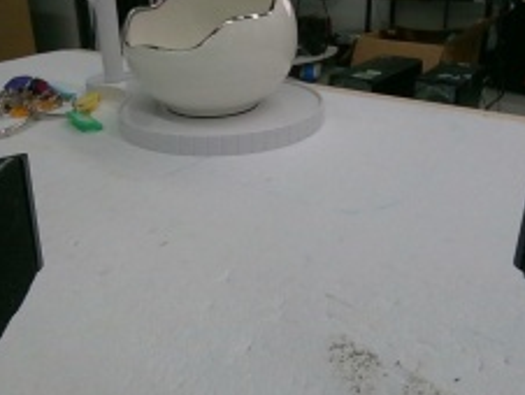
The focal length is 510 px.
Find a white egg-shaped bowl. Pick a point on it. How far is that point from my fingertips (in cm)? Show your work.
Where the fingertips would meet: at (262, 182), depth ≈ 11.2 cm
White egg-shaped bowl: at (210, 42), depth ≈ 33.0 cm
Forward = object depth - fingertip depth = 33.0 - 11.2 = 21.8 cm
Right of the fingertips ≈ -1.7 cm
Down from the fingertips ≈ -7.8 cm
Total distance = √(forward² + right² + down²) = √(21.8² + (-1.7)² + (-7.8)²) = 23.2 cm
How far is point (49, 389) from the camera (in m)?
0.17
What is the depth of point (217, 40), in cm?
33.0
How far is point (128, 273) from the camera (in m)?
0.23
